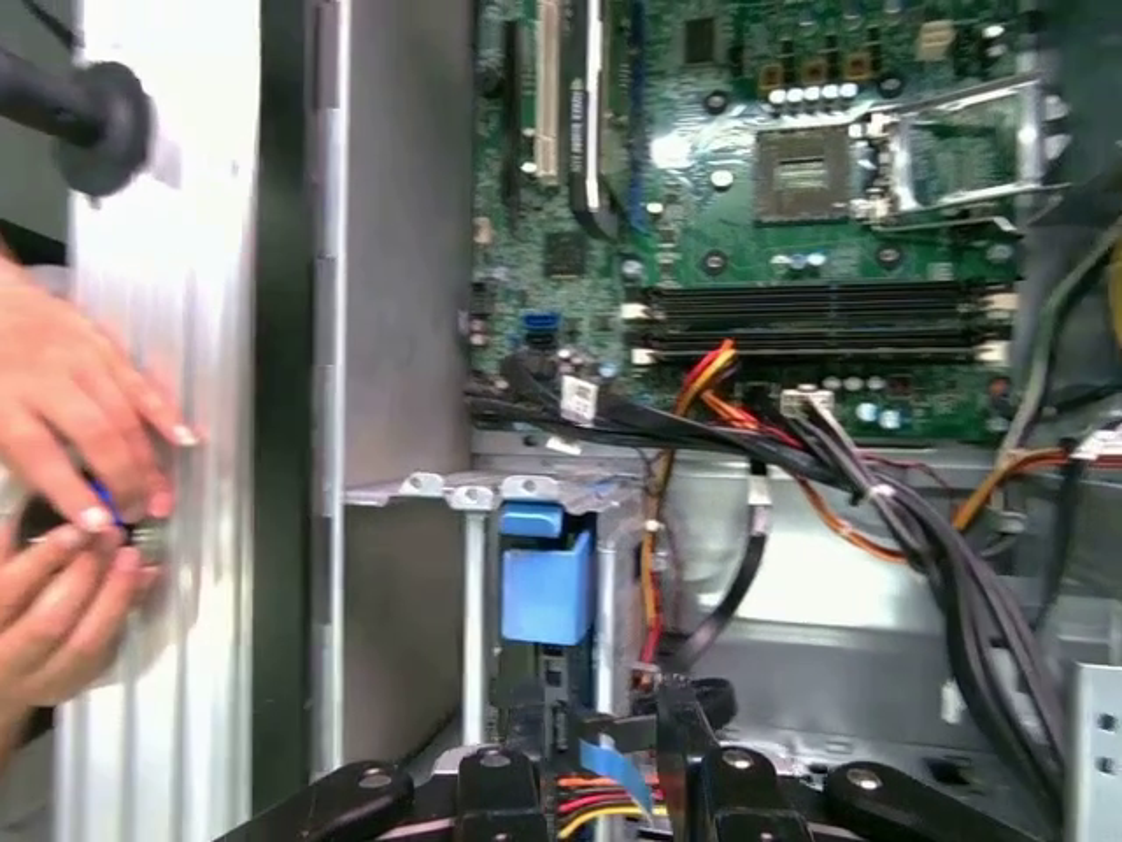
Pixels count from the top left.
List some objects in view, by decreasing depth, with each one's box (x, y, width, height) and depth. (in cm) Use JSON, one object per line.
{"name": "green motherboard", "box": [470, 0, 563, 444], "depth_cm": 30.7}
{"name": "black cable bundle", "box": [666, 461, 105, 213], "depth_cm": 28.9}
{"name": "orange wire", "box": [703, 393, 419, 170], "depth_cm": 26.5}
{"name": "orange wire", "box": [640, 340, 96, 323], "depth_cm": 25.9}
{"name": "open metal computer case", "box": [56, 0, 1066, 842], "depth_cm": 19.9}
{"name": "blue plastic latch", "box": [501, 532, 93, 114], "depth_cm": 19.8}
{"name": "blue plastic latch", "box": [500, 502, 65, 37], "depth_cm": 19.5}

